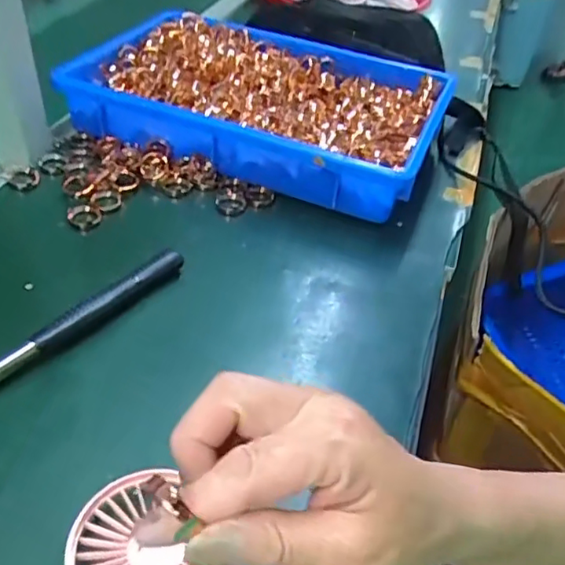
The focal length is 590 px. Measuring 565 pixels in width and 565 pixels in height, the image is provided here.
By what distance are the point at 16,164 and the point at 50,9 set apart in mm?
525

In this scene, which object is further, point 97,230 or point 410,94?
point 410,94

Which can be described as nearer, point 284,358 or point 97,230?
point 284,358

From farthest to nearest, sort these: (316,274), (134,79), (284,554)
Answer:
(134,79) > (316,274) > (284,554)

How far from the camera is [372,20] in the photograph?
0.74 m

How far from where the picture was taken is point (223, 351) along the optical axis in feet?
1.38

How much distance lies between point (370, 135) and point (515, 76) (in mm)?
2010

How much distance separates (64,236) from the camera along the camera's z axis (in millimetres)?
492

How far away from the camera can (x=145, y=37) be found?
660 millimetres

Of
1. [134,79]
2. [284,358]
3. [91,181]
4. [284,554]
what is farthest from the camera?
[134,79]

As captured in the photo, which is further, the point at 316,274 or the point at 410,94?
the point at 410,94

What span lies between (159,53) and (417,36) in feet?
1.00

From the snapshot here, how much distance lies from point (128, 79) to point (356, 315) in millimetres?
368

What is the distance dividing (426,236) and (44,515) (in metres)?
0.38

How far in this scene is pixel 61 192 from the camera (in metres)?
0.53

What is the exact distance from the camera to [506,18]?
7.291 ft

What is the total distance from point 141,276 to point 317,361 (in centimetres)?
14.7

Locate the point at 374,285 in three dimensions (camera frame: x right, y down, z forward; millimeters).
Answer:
(75, 3, 482)

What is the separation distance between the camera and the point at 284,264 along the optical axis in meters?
0.49

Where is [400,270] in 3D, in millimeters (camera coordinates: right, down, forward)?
(99, -10, 500)

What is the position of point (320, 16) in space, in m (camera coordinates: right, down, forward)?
(0.047, -0.336, 0.753)

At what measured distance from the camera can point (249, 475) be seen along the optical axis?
0.20 meters

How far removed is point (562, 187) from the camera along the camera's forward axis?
0.76 m
